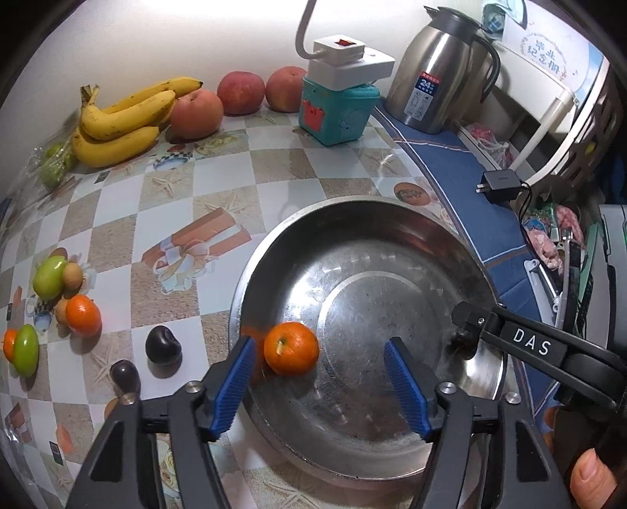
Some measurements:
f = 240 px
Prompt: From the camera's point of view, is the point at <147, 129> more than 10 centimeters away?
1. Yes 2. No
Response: 1

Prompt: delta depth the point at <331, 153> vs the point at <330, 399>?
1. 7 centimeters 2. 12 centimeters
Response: 2

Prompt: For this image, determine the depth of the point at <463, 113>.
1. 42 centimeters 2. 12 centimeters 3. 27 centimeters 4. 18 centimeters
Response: 1

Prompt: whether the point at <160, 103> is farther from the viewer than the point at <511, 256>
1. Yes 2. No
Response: 2

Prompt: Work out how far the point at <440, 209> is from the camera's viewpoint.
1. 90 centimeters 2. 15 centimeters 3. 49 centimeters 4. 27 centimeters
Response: 4

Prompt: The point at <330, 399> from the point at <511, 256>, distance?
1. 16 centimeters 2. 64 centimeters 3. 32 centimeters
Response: 3

